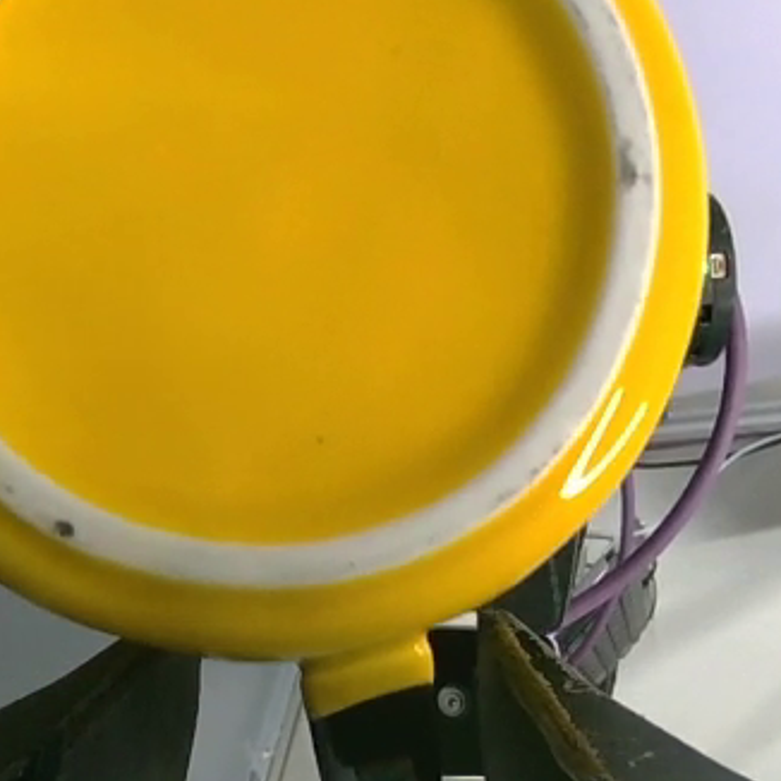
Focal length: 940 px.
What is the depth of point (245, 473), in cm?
7.9
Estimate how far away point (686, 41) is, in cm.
66.0
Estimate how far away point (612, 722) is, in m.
0.096
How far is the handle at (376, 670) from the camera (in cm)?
9.3
